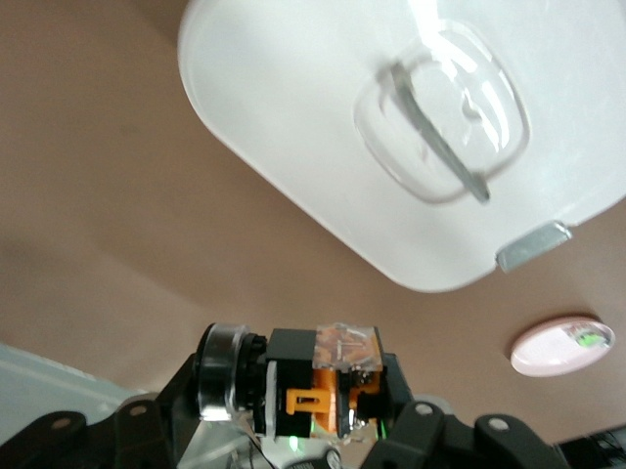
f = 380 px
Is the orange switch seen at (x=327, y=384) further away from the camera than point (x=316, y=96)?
no
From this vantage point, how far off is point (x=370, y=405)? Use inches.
5.0
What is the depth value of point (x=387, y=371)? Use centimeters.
13.5
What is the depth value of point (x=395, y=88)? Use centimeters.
23.9
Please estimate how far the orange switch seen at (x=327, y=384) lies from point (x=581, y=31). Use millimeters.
247
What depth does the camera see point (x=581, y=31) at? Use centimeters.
22.0
